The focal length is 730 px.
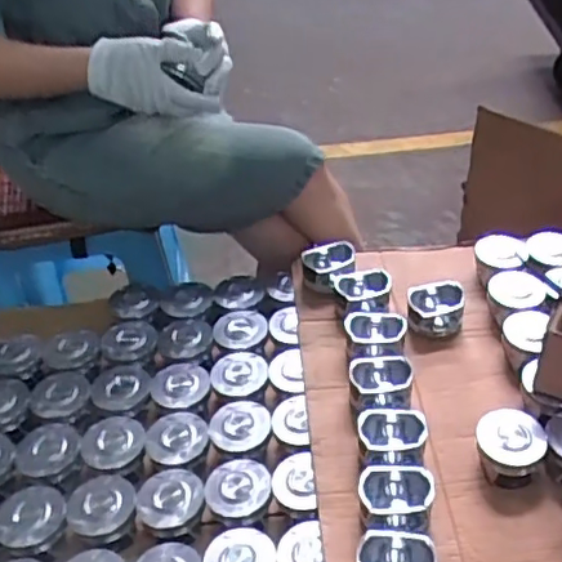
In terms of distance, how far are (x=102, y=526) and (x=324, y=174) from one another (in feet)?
1.779

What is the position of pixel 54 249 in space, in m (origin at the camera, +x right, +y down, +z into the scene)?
(-0.341, -0.047, 1.152)

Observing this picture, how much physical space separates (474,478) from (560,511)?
95 millimetres

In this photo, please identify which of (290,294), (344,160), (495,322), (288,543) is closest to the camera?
(288,543)

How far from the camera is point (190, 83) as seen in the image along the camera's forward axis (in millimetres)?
867

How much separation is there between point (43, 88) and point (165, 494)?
49.9 centimetres

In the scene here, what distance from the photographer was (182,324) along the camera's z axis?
3.338 ft

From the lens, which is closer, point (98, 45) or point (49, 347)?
point (98, 45)

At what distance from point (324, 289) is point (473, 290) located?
0.212 m

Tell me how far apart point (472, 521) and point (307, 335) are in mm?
329

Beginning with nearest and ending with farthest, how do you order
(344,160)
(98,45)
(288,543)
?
(288,543)
(98,45)
(344,160)

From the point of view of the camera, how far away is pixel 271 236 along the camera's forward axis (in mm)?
1114

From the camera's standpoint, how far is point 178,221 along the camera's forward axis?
1123 millimetres

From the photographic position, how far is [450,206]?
1.870 meters

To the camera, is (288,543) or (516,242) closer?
(288,543)

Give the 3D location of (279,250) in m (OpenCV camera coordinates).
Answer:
(-0.002, -0.046, 1.131)

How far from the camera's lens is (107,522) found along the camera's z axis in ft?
2.609

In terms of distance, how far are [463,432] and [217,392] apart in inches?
12.07

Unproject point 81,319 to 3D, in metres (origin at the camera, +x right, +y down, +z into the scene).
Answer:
(-0.298, 0.059, 1.135)

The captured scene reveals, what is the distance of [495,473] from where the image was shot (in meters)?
0.776

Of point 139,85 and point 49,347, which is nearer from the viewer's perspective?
point 139,85

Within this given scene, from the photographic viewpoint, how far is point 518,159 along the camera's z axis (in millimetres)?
1261

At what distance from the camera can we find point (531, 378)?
82.2cm
